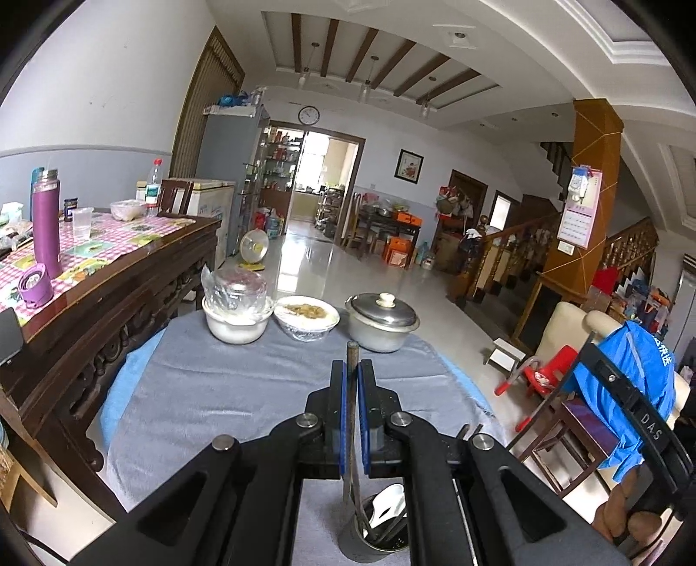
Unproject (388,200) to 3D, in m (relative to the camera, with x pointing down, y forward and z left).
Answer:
(-1.823, 4.688, -0.755)

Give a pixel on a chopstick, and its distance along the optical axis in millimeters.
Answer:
(352, 362), 123 millimeters

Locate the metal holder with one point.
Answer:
(374, 548)

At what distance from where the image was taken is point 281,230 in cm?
448.9

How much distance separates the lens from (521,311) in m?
2.640

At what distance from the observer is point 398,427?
75 millimetres

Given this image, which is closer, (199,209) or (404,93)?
(199,209)

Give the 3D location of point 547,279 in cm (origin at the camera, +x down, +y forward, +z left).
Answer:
(-16.8, 186.1, -176.1)

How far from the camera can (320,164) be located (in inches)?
178.04

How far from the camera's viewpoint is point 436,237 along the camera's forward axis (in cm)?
509.9

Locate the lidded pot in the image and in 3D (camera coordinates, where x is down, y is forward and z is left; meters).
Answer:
(382, 323), at (0.065, 0.692, -0.091)

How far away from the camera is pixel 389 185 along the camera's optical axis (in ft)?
15.107

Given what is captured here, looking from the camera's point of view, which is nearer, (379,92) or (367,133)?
(379,92)

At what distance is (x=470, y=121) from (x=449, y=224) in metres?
2.170

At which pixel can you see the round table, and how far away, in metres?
[182, 392], 0.416 metres

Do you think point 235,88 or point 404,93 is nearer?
point 235,88

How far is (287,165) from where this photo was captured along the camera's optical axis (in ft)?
13.944

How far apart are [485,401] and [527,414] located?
1342 mm

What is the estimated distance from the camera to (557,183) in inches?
146.86

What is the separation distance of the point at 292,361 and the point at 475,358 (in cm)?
195.5

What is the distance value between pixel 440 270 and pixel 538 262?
2103 mm
